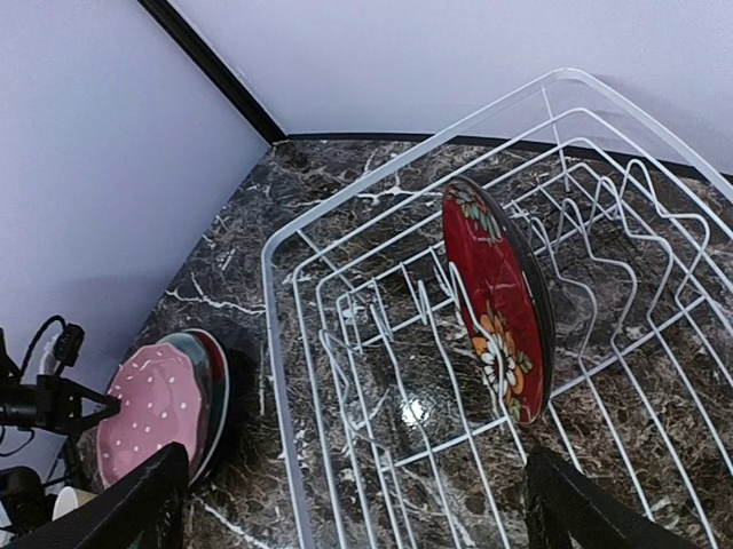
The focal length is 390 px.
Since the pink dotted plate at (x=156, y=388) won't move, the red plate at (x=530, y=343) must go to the left in the image to meet it.
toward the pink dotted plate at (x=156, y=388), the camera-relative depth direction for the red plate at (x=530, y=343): farther
